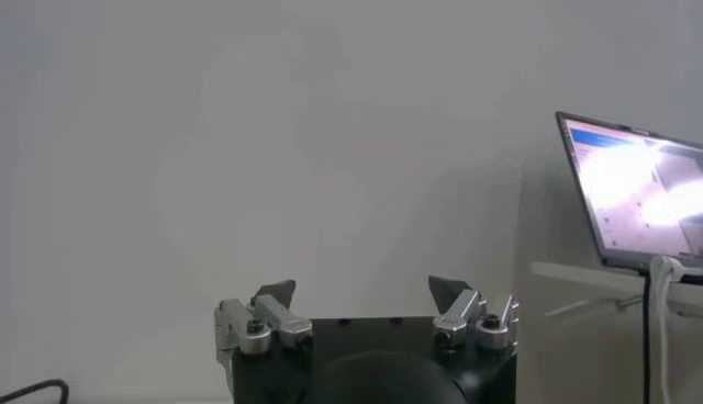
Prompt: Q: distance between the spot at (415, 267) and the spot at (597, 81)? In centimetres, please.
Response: 53.1 cm

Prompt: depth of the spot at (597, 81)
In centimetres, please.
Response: 71.2 cm

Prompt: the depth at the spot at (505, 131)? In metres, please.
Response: 0.644 m

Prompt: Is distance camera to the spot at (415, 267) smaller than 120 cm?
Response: Yes

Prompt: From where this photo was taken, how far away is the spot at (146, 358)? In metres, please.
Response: 0.469 m

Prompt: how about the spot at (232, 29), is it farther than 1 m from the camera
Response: No

